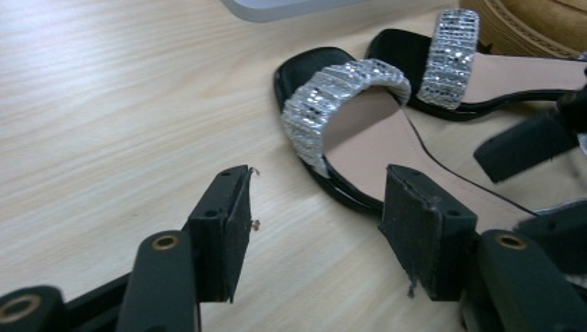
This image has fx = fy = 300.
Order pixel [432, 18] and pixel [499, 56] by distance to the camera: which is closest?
Pixel [499, 56]
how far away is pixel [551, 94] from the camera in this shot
22.4 centimetres
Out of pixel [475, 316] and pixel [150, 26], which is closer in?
Pixel [475, 316]
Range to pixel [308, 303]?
14.0 centimetres
